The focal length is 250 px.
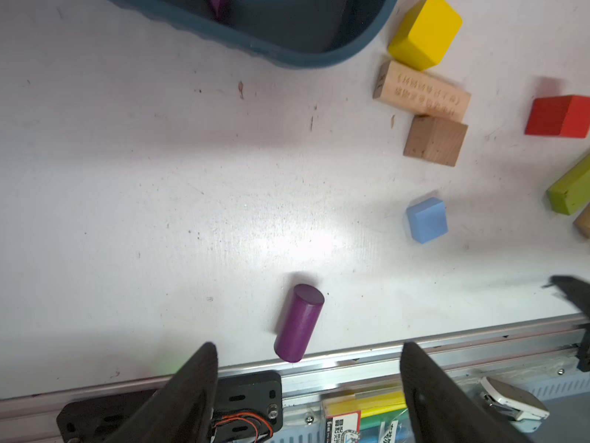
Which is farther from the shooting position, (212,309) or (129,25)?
(212,309)

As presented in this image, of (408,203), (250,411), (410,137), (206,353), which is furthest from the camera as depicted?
(250,411)

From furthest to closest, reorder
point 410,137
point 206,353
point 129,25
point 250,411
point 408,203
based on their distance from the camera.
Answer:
point 250,411 → point 408,203 → point 410,137 → point 129,25 → point 206,353

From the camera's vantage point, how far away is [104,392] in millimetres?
242

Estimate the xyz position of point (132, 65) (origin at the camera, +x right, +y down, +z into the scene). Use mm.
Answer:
(-107, -97, 168)

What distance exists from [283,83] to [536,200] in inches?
10.75

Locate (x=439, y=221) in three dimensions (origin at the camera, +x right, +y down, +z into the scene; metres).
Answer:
(0.131, 0.000, 0.216)

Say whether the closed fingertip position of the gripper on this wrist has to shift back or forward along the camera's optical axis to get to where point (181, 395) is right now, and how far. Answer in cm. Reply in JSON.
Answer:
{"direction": "back", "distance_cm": 2.3}

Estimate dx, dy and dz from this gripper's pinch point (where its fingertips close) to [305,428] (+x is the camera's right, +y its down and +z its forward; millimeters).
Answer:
(7, 173, 191)

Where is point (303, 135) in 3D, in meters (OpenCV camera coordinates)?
(0.008, -0.063, 0.194)

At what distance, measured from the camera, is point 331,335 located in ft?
0.84

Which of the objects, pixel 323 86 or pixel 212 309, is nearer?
pixel 323 86

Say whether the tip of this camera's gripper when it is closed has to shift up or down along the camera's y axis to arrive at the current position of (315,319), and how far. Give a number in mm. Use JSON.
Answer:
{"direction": "down", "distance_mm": 33}

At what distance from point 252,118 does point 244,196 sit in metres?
0.06

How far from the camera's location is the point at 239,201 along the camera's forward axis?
0.669 ft

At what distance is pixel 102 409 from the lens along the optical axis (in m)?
0.24

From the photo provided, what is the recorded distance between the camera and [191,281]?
22.0 centimetres

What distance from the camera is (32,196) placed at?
0.609ft

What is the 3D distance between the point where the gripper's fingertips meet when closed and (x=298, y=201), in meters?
0.13

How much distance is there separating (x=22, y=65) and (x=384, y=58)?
0.24 metres

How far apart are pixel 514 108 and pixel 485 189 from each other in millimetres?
70

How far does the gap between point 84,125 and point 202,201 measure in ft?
0.29

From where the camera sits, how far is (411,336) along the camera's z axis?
0.27 m

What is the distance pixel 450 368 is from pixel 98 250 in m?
0.38

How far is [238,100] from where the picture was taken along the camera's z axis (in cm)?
18.2

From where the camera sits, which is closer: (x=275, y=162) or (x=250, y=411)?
(x=275, y=162)

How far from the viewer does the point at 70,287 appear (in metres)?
0.21
